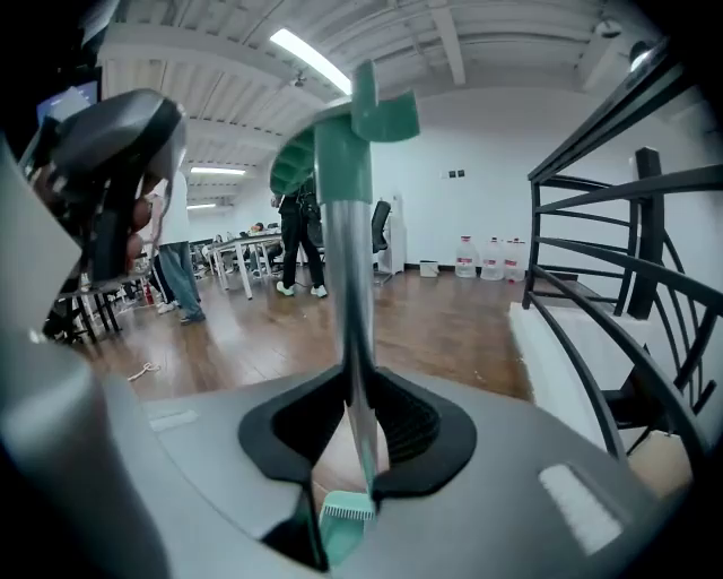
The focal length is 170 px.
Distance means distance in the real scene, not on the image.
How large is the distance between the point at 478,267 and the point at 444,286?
805mm

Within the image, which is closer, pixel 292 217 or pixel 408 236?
pixel 292 217

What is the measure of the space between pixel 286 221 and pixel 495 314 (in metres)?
1.921

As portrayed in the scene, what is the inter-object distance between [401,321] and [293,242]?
1.205m

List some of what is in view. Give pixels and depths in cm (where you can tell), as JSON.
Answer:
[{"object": "black railing", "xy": [598, 273]}, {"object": "wooden floor", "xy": [452, 328], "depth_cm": 101.2}, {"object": "dustpan", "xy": [342, 214]}]

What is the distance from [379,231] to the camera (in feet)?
6.768

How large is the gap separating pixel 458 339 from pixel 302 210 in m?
1.574

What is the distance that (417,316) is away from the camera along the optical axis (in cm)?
123.3

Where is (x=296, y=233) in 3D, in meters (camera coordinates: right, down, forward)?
(-0.617, -0.488, 1.496)

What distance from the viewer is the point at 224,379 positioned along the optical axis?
0.705 metres

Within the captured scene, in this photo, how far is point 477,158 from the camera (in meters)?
1.640

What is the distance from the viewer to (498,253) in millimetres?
1715

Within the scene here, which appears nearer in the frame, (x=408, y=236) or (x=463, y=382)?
(x=463, y=382)

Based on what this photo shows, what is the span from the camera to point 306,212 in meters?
1.426

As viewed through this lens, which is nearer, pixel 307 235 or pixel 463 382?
pixel 463 382

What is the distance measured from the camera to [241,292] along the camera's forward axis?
7.634 feet

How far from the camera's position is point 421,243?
242.7 centimetres

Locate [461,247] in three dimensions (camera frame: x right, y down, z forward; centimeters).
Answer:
(125.3, -49.4, 197.1)
